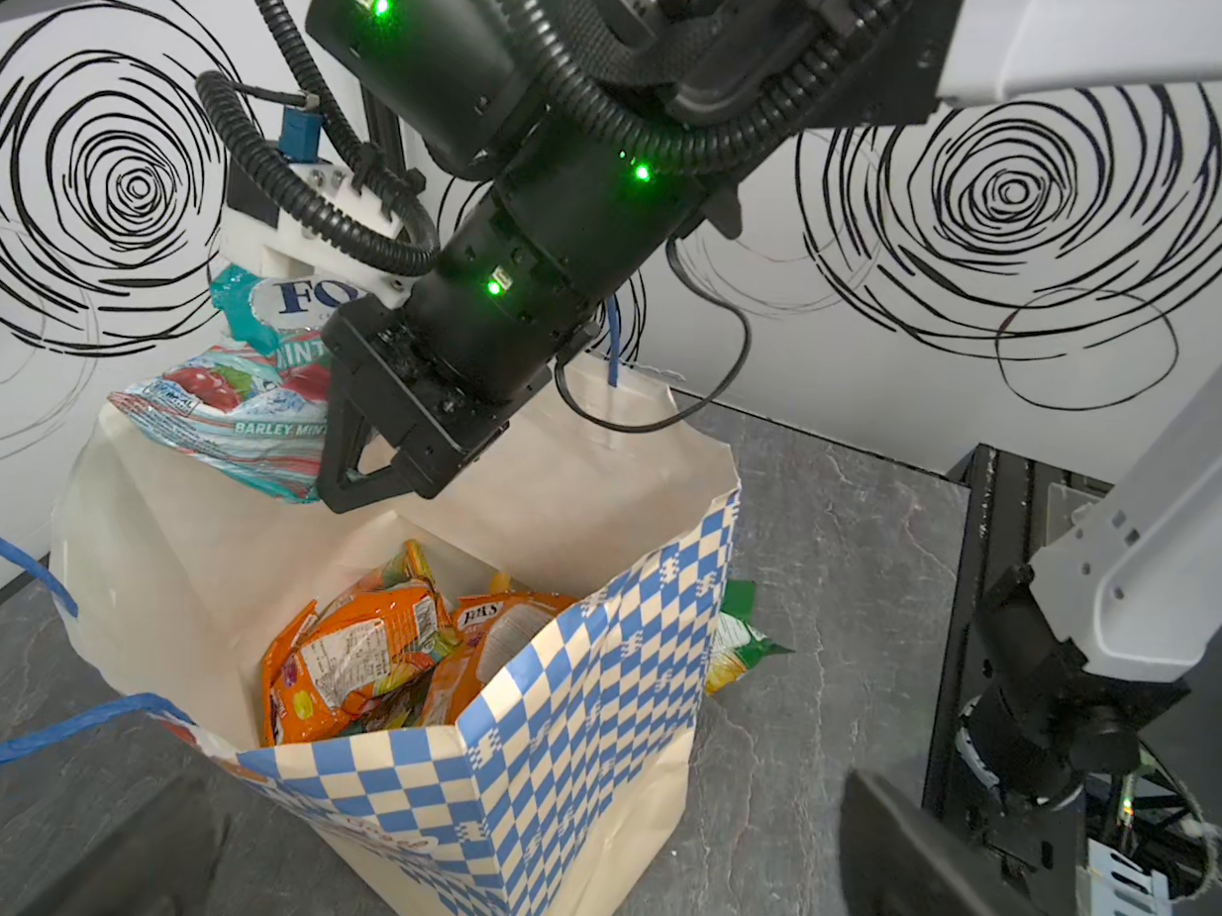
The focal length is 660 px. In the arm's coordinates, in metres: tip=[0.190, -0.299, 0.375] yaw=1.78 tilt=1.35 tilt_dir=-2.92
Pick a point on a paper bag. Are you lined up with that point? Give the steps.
Paper bag: pixel (506, 818)
Where the gripper would land, going straight down: below the picture
Offset right in the picture ≈ -0.010 m
Offset up in the picture ≈ 0.062 m
Picture right, in the arm's axes = (cos(yaw), sin(yaw)) = (cos(1.78), sin(1.78)) = (-0.208, 0.978)
Picture up, in the arm's axes = (-sin(yaw), cos(yaw)) = (-0.978, -0.208)
Move = offset right × picture right + offset up × picture up = -0.010 × (-0.208, 0.978) + 0.062 × (-0.978, -0.208) = (-0.059, -0.023) m
Target = tip + move = (0.190, -0.299) + (-0.059, -0.023) = (0.131, -0.322) m
Length of the move = √((-0.059)² + (-0.023)²) = 0.063 m
Lined up (within 0.02 m)? 0.063 ≥ 0.02, so no
